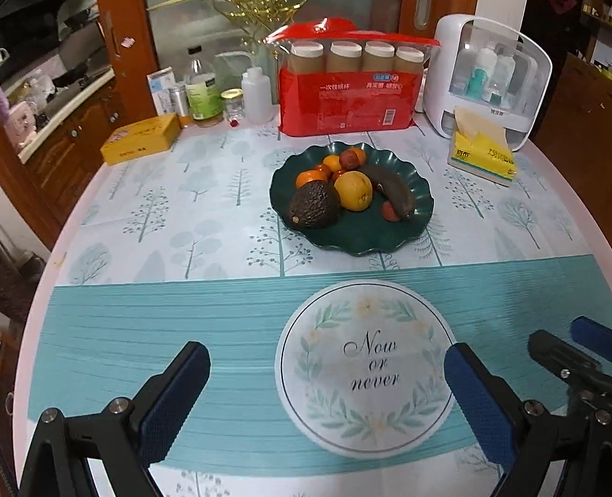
the spot at column 470, row 168 vs the spot at column 144, row 374 nearer camera: The spot at column 144, row 374.
camera-to-spot at column 527, row 275 distance: 13.3 inches.
closer one (the spot at column 309, row 348, the spot at column 89, row 271): The spot at column 309, row 348.
